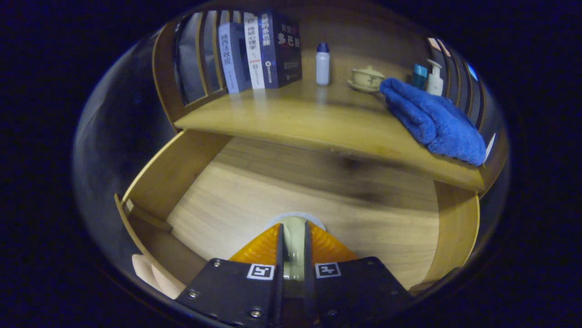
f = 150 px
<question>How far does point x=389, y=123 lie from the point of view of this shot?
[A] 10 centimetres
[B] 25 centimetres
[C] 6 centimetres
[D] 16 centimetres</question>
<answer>D</answer>
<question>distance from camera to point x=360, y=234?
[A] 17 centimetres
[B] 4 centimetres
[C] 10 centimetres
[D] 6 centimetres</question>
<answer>A</answer>
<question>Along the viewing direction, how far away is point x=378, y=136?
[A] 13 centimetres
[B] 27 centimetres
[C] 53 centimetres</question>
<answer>A</answer>
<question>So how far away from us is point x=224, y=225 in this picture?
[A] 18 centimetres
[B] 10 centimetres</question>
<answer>A</answer>
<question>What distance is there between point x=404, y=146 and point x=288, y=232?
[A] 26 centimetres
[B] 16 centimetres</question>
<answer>B</answer>
